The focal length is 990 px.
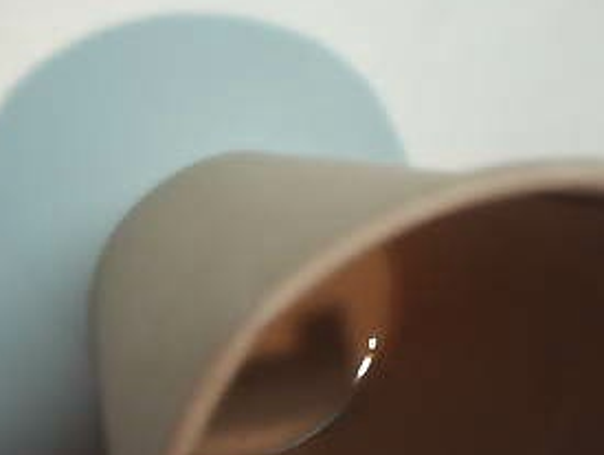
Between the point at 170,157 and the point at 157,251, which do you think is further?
the point at 170,157

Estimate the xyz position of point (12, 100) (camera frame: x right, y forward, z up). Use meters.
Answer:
(-0.046, 0.158, 0.020)

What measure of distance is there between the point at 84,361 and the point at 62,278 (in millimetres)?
15

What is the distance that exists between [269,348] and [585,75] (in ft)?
0.267

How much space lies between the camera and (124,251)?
15.4cm

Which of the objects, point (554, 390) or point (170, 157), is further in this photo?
point (170, 157)

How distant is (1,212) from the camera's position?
0.161 meters

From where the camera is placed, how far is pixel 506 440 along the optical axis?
0.153 meters

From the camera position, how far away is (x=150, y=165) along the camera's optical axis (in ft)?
0.551

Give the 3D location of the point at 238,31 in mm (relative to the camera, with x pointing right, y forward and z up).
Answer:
(-11, 169, 33)

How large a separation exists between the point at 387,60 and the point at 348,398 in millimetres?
62

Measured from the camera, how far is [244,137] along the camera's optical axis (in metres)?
0.172

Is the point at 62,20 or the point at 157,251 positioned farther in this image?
the point at 62,20

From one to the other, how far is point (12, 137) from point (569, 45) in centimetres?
10.5

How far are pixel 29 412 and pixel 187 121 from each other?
0.055 metres

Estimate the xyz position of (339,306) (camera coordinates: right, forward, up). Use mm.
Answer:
(7, 179, -14)

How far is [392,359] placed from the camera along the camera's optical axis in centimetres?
17.8

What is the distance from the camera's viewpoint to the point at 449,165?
18.7 centimetres

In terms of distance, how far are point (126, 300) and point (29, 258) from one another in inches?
1.37

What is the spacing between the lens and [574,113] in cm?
19.4

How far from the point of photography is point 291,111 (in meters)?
0.174
